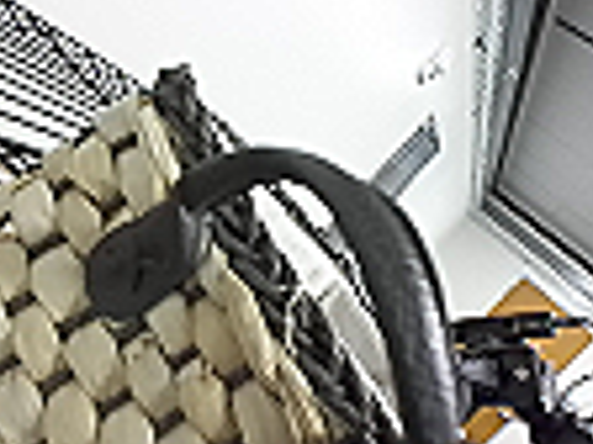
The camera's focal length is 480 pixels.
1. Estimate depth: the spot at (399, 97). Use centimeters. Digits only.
145.6
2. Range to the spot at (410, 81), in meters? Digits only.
1.429
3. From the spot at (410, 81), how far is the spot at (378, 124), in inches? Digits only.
6.0
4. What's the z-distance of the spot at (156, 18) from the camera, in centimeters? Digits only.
69.1
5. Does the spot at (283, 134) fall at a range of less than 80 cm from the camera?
nope
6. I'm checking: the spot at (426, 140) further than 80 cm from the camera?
yep
